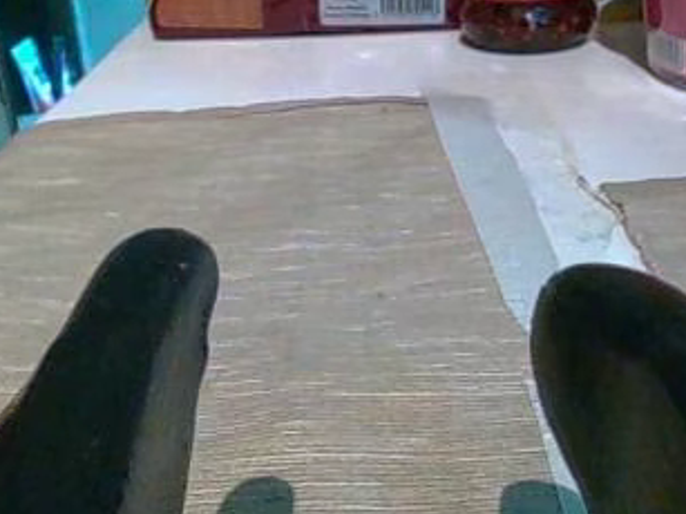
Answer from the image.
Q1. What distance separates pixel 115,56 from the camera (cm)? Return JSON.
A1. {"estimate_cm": 46}

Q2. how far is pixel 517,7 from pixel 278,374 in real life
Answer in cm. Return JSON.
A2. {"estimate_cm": 26}

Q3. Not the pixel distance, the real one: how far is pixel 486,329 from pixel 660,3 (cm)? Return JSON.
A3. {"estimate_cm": 20}

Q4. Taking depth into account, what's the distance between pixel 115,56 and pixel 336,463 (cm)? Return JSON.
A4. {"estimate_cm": 35}

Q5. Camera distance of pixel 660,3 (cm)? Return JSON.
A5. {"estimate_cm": 35}

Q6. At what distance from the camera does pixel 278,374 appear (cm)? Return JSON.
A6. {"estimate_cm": 19}

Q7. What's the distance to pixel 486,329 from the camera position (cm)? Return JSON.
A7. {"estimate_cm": 20}

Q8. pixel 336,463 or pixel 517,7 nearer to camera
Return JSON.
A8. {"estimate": "pixel 336,463"}

